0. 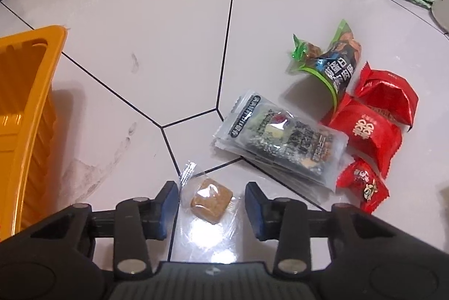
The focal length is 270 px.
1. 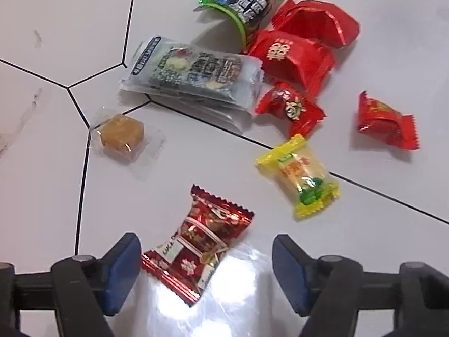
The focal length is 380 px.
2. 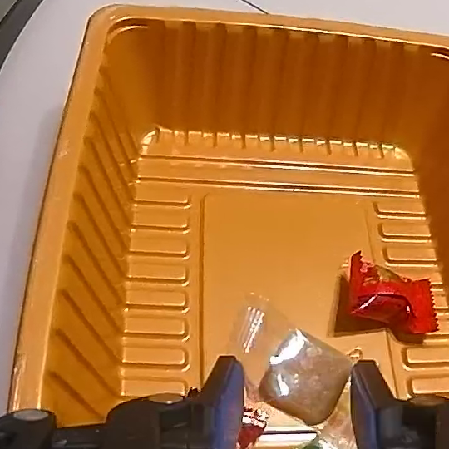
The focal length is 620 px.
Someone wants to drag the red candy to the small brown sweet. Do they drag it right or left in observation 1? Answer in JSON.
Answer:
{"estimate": "left"}
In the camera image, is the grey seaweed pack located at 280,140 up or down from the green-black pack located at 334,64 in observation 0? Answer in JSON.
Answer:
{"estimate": "down"}
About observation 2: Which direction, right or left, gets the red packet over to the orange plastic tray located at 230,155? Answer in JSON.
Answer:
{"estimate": "left"}
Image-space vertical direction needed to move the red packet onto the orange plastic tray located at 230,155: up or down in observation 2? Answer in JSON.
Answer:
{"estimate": "up"}
